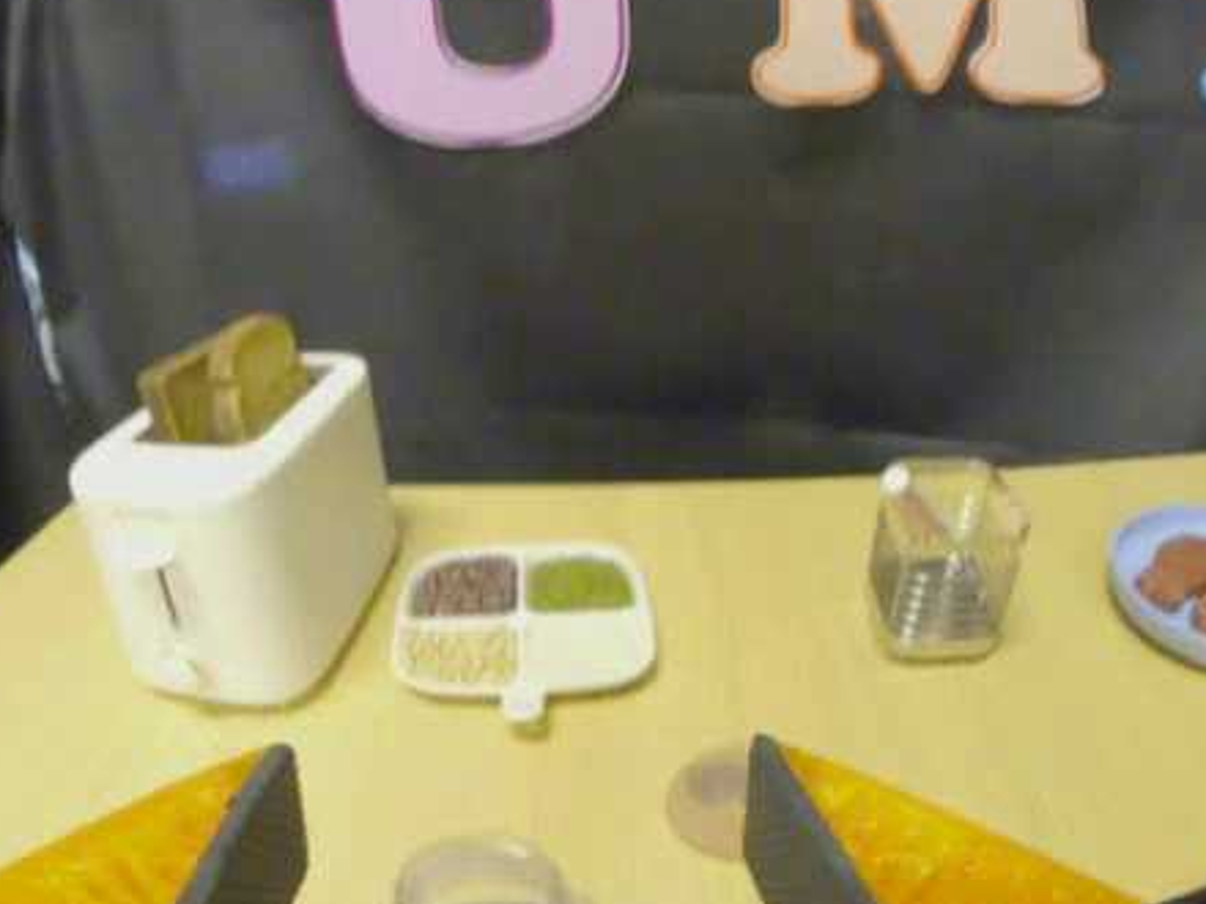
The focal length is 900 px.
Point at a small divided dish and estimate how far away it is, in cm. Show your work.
Position in the image: (519, 617)
Opposite edges: (393, 636), (653, 636)
Apparent size = 653 − 393 = 260 px
Actual size ≈ 14.9 cm
Distance = focal length × actual size ÷ apparent size = 900 × 14.9 ÷ 260 = 51.6 cm
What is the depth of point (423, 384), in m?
0.785
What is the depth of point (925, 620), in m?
0.455
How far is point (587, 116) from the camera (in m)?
0.679
